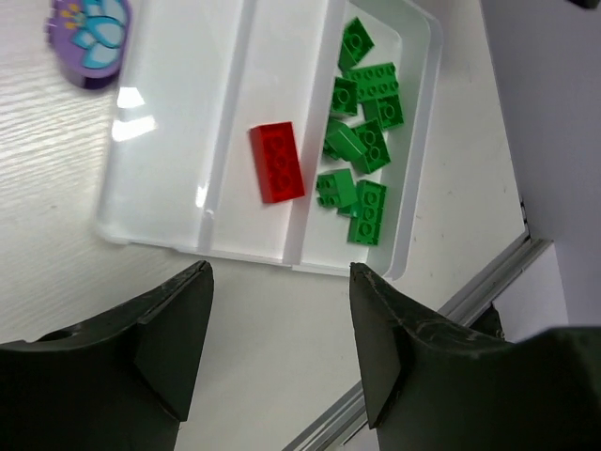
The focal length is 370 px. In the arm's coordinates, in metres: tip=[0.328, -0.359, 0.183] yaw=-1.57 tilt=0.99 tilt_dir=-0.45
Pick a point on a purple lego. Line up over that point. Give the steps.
Purple lego: at (88, 30)
Going straight down, the gripper lands at: (172, 245)
Error right in the picture ≈ -0.058 m
Error up in the picture ≈ 0.137 m
Picture right, in the arm's axes = (cos(yaw), sin(yaw)) = (cos(-1.57), sin(-1.57)) = (0.001, -1.000)
Picture up, in the arm's axes = (-sin(yaw), cos(yaw)) = (1.000, 0.001)
Move = error right × picture right + error up × picture up = -0.058 × (0.001, -1.000) + 0.137 × (1.000, 0.001) = (0.137, 0.058) m
Goal = tip + move = (0.328, -0.359) + (0.137, 0.058) = (0.465, -0.301) m
Distance to move = √(0.137² + 0.058²) = 0.149 m
Lined up before the move (within 0.02 m)? 0.149 ≥ 0.02, so no
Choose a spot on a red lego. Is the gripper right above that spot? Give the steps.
Red lego: at (274, 146)
Going straight down, the gripper lands at: (172, 245)
Error right in the picture ≈ 0.078 m
Error up in the picture ≈ 0.081 m
Picture right, in the arm's axes = (cos(yaw), sin(yaw)) = (cos(-1.57), sin(-1.57)) = (0.001, -1.000)
Picture up, in the arm's axes = (-sin(yaw), cos(yaw)) = (1.000, 0.001)
Move = error right × picture right + error up × picture up = 0.078 × (0.001, -1.000) + 0.081 × (1.000, 0.001) = (0.081, -0.078) m
Goal = tip + move = (0.328, -0.359) + (0.081, -0.078) = (0.409, -0.437) m
Distance to move = √(0.081² + (-0.078)²) = 0.112 m
Lined up (within 0.02 m)? 0.112 ≥ 0.02, so no
